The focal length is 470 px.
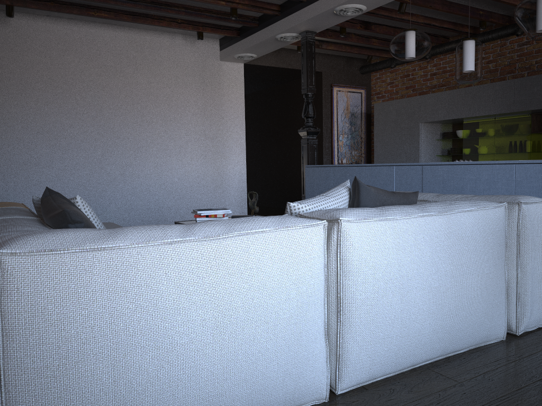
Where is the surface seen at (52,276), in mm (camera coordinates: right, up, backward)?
(-548, -177, -1175)

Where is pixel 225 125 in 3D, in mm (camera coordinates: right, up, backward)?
(-691, 1224, -7085)

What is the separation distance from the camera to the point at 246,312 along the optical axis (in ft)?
4.69

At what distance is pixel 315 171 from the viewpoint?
16.9 ft

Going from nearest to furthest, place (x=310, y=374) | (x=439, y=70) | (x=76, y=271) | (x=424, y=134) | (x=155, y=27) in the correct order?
(x=76, y=271) → (x=310, y=374) → (x=155, y=27) → (x=424, y=134) → (x=439, y=70)

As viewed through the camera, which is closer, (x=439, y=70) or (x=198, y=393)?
(x=198, y=393)

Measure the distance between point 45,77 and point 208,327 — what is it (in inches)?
216

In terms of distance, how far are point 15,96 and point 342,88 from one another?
5043 millimetres

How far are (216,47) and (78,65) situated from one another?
1.99m

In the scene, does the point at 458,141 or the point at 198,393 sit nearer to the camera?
the point at 198,393

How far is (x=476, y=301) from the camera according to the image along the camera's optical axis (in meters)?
2.02

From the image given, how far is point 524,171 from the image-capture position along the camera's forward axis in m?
3.14

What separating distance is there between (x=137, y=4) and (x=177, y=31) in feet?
4.57

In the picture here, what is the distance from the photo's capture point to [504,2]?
17.2ft

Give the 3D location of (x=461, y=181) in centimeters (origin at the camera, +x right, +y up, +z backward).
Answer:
(145, 19, -357)

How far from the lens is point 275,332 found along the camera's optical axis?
149 cm

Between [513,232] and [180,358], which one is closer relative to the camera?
[180,358]

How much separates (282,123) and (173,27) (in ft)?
11.7

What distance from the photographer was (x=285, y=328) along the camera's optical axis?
1512mm

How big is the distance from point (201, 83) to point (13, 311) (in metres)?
6.08

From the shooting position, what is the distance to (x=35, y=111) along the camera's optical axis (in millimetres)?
5753

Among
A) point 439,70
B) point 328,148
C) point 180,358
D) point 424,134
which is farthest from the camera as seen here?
point 328,148

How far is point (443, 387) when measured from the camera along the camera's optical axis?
175 cm
